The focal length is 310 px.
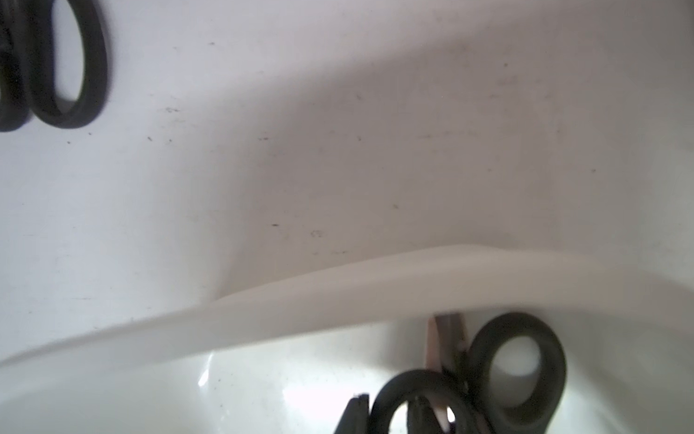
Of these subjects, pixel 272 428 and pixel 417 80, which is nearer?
pixel 417 80

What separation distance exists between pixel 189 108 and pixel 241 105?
1.8 cm

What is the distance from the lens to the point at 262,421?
0.121 m

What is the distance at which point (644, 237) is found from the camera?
8.6 centimetres

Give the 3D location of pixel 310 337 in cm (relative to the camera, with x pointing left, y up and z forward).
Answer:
(1.2, -4.1, 11.3)

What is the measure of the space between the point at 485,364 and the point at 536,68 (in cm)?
8.3

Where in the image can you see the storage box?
[373, 286]

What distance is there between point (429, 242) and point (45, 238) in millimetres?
142

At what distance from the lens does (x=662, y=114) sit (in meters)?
0.082

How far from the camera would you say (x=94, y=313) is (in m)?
0.131

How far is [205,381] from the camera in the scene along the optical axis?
0.406 feet

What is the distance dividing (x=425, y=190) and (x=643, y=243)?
6.8 centimetres

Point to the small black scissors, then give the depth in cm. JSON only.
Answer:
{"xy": [555, 377], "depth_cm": 9.0}

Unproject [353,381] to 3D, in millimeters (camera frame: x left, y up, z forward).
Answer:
(-3, -56, 111)

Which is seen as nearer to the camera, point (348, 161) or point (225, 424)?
point (348, 161)

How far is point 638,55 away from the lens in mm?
82

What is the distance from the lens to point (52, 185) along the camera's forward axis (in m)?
0.127

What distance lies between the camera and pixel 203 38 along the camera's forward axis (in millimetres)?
108
